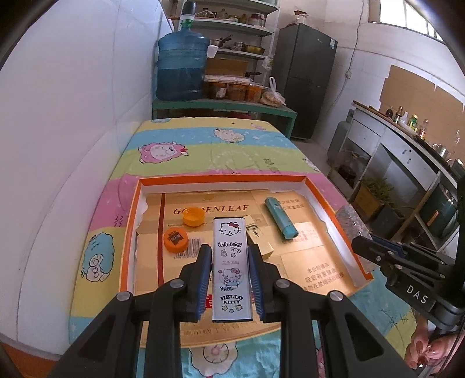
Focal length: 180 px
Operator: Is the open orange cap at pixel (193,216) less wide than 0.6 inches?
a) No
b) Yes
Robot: a
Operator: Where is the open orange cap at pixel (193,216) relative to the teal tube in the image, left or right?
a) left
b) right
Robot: a
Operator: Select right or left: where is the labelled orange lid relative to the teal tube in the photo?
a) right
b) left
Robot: b
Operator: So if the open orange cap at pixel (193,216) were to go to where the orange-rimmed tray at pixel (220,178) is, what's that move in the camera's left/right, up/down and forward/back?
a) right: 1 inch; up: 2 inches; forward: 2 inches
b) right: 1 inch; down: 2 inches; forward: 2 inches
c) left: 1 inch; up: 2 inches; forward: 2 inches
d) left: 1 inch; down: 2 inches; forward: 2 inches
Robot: a
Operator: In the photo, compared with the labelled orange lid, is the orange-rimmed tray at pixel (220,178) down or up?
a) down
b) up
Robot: b
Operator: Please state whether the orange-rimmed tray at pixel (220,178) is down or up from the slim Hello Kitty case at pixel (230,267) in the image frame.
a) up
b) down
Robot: a
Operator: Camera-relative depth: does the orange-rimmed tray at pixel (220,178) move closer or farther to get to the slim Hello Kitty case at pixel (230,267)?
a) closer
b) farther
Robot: a
